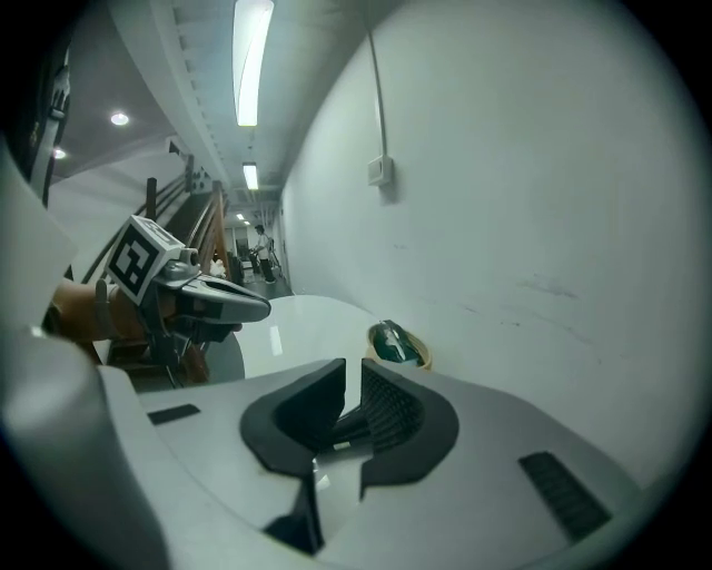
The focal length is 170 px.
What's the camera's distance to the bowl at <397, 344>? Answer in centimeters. 40.8
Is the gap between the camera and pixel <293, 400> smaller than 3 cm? No
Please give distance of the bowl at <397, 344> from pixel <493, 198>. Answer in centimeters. 40.6
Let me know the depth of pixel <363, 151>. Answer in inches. 25.2
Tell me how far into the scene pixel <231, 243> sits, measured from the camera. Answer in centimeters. 389.8
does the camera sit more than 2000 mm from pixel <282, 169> Yes
